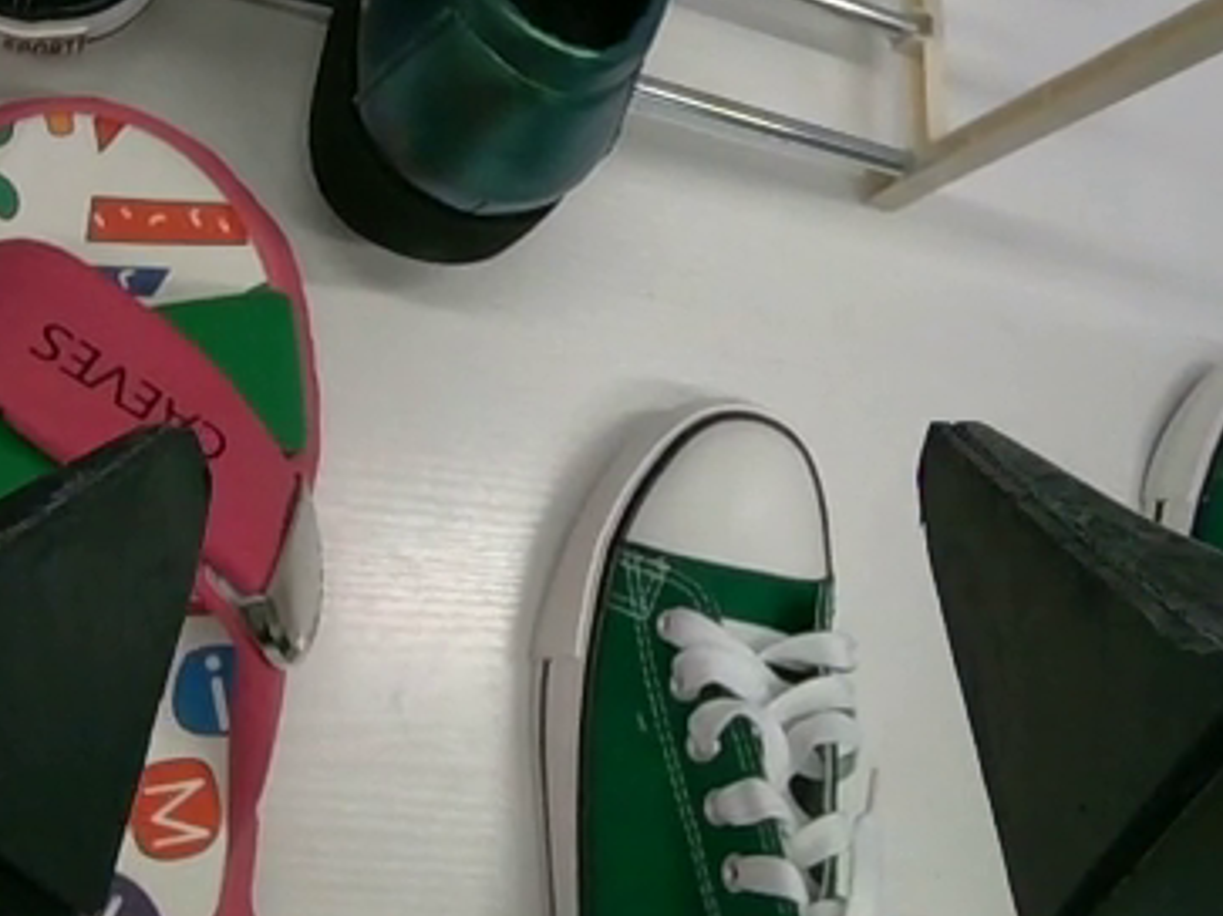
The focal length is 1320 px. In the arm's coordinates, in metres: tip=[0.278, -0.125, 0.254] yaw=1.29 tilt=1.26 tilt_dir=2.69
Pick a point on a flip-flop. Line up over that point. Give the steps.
Flip-flop: at (89, 284)
Spot straight below the gripper: (244, 595)
Offset right in the image ≈ -0.038 m
Offset up in the image ≈ 0.067 m
Image right, in the arm's axes = (cos(yaw), sin(yaw)) = (cos(1.29), sin(1.29)) = (0.277, 0.961)
Image up, in the arm's axes = (-sin(yaw), cos(yaw)) = (-0.961, 0.277)
Move = offset right · image right + offset up · image up = -0.038 · (0.277, 0.961) + 0.067 · (-0.961, 0.277) = (-0.075, -0.018) m
New position = tip + move = (0.278, -0.125) + (-0.075, -0.018) = (0.203, -0.143) m
Length of the move = √((-0.075)² + (-0.018)²) = 0.077 m
Lined up to begin with (within 0.02 m)? 0.077 ≥ 0.02, so no
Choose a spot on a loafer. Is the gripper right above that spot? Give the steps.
Loafer: at (517, 92)
Spot straight below the gripper: (244, 595)
Offset right in the image ≈ 0.046 m
Offset up in the image ≈ 0.114 m
Image right, in the arm's axes = (cos(yaw), sin(yaw)) = (cos(1.29), sin(1.29)) = (0.277, 0.961)
Image up, in the arm's axes = (-sin(yaw), cos(yaw)) = (-0.961, 0.277)
Move = offset right · image right + offset up · image up = 0.046 · (0.277, 0.961) + 0.114 · (-0.961, 0.277) = (-0.097, 0.076) m
New position = tip + move = (0.278, -0.125) + (-0.097, 0.076) = (0.181, -0.049) m
Length of the move = √((-0.097)² + 0.076²) = 0.123 m
Lined up (within 0.02 m)? 0.123 ≥ 0.02, so no
